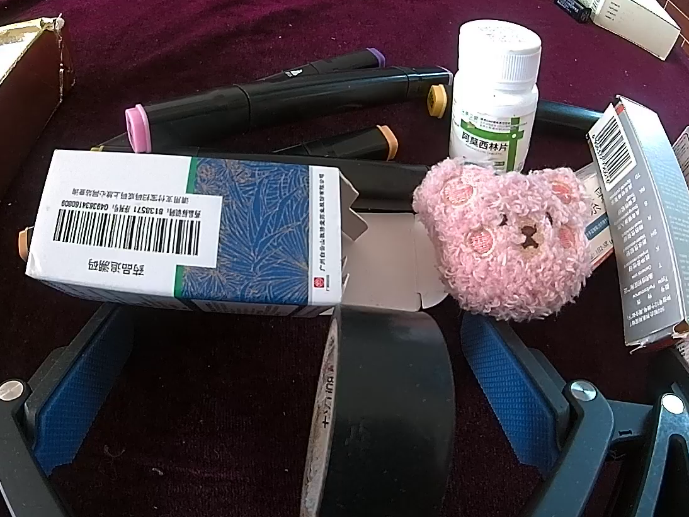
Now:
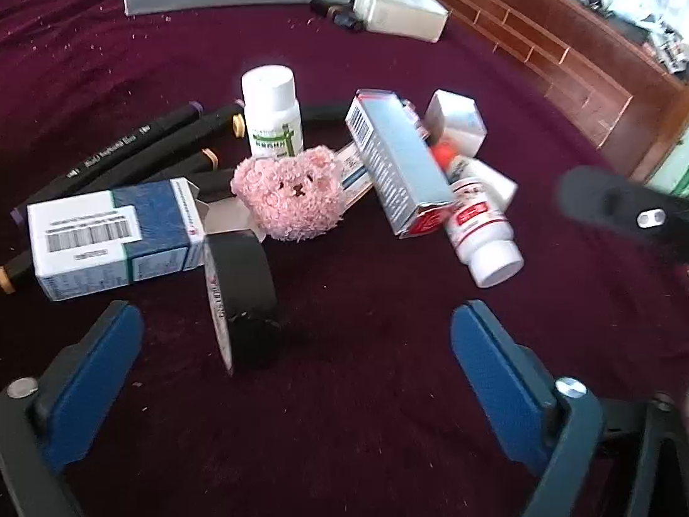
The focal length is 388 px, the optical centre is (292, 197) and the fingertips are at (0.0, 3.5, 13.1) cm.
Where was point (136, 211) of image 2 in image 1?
[224, 209]
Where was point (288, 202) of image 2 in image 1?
[508, 254]
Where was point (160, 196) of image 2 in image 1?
[280, 192]
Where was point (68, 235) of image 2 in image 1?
[94, 219]
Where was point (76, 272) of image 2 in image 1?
[88, 287]
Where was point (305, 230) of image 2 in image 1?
[520, 310]
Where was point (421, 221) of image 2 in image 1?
[669, 339]
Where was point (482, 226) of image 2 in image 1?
out of view
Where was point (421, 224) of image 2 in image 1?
[666, 342]
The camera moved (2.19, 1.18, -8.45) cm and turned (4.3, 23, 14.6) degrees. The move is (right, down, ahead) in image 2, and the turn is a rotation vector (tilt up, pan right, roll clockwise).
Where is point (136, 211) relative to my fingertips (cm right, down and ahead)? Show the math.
Match in image 1: (224, 209)
Lens distortion: too large to triangulate
Estimated depth ≈ 15.4 cm
Right of the camera ≈ -6.6 cm
Down from the camera ≈ 0.6 cm
From the fingertips = (right, down, depth) - fingertips = (-6.6, 0.6, 15.4) - (0.0, 3.5, 13.1) = (-6.6, -2.9, 2.3) cm
If I closed now, would that point be between the fingertips? no
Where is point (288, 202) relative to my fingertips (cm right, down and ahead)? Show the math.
Match in image 1: (508, 254)
Lens distortion: too large to triangulate
Estimated depth ≈ 18.2 cm
Right of the camera = (x - centre x) · depth / focal length = (288 - 292) · 18.2 / 388 = -0.2 cm
Down from the camera = (y - centre y) · depth / focal length = (202 - 197) · 18.2 / 388 = 0.2 cm
From the fingertips = (right, down, depth) - fingertips = (-0.2, 0.2, 18.2) - (0.0, 3.5, 13.1) = (-0.2, -3.3, 5.1) cm
If I closed now, would that point be between the fingertips? no
